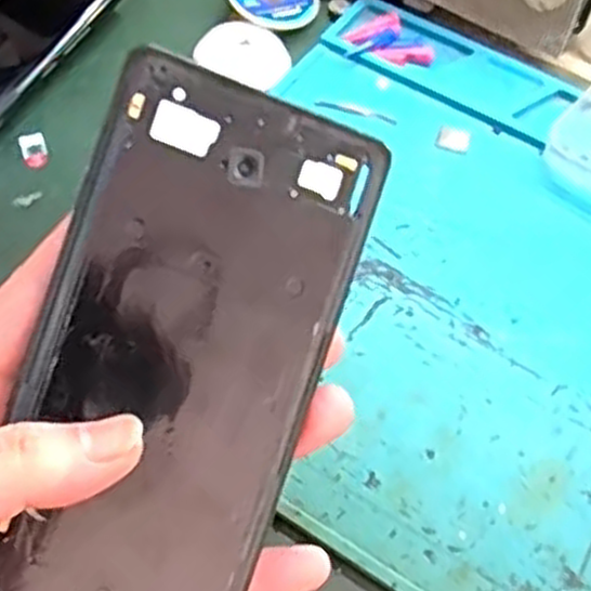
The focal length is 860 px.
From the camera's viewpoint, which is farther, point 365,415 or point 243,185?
point 365,415

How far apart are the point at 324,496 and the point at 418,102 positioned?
0.657ft

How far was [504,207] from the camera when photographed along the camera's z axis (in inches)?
14.71

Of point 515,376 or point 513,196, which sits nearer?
point 515,376

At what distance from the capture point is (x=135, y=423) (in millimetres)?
212

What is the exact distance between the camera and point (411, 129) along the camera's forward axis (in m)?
0.396

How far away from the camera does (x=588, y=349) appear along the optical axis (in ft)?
1.094

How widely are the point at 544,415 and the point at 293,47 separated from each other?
21.7 centimetres

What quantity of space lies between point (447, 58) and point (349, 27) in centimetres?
5.1

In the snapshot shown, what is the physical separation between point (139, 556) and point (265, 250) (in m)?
0.088

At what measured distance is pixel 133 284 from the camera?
0.720 feet

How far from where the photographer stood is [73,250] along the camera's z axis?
8.61 inches

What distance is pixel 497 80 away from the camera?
413 mm

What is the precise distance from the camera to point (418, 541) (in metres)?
0.286

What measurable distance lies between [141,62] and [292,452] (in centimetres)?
10.9

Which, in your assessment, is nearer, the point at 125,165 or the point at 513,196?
the point at 125,165

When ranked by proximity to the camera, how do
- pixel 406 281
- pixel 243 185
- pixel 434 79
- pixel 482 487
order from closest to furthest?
1. pixel 243 185
2. pixel 482 487
3. pixel 406 281
4. pixel 434 79

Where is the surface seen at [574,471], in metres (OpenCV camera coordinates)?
(0.098, 0.062, 0.304)

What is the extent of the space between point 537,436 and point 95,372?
170 millimetres

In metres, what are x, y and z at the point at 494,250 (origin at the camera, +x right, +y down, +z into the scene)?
(0.081, -0.018, 0.361)

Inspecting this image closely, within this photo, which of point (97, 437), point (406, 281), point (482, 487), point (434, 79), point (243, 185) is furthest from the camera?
point (434, 79)

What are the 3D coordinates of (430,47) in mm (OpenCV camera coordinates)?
(63, -116, 423)

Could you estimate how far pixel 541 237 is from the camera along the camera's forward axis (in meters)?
0.366
